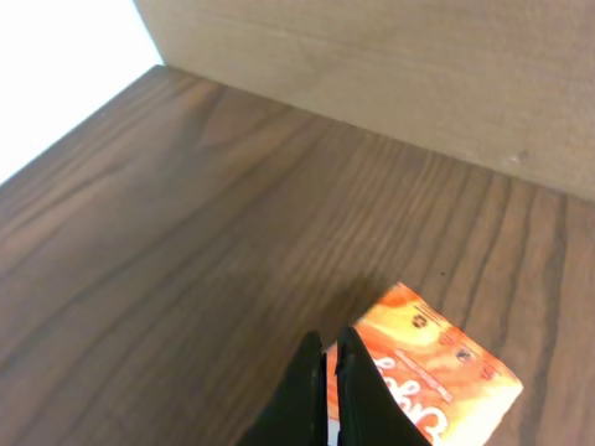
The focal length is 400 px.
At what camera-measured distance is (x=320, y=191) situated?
0.222m

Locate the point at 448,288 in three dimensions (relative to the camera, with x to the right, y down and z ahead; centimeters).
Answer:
(6.7, 2.9, 17.5)

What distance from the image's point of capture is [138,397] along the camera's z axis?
16.9cm

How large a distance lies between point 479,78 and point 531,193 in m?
0.066

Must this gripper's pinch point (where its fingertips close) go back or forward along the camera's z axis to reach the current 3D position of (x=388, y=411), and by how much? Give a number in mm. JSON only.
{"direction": "back", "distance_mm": 34}

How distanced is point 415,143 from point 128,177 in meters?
0.174

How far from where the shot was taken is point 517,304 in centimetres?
16.6

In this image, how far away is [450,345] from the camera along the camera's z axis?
0.437 ft

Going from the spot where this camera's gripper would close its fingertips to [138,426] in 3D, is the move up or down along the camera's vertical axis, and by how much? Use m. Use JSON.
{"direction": "down", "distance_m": 0.046}

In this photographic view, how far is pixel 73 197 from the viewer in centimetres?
24.8

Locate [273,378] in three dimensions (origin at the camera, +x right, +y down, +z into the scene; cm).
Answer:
(-0.9, 6.3, 16.4)

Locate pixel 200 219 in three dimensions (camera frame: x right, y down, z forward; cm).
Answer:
(-5.2, -0.2, 22.2)

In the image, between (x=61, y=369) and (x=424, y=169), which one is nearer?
(x=61, y=369)

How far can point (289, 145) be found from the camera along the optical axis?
0.814 ft

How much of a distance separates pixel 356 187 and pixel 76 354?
0.157 m

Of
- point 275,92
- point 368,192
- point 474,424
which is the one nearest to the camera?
point 474,424

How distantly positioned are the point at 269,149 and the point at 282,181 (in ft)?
0.096

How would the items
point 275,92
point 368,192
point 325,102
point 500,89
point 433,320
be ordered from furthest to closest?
point 275,92, point 325,102, point 368,192, point 500,89, point 433,320

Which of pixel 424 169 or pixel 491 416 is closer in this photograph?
pixel 491 416

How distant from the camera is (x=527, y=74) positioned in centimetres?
16.2

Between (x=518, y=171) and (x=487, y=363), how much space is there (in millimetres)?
114

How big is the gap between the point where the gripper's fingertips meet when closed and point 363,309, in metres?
0.083

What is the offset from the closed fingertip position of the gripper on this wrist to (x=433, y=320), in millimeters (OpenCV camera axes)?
(42, 0, 45)

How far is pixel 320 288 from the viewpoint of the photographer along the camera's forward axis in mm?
185

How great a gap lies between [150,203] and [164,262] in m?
0.044

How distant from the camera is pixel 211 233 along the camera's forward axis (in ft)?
0.707
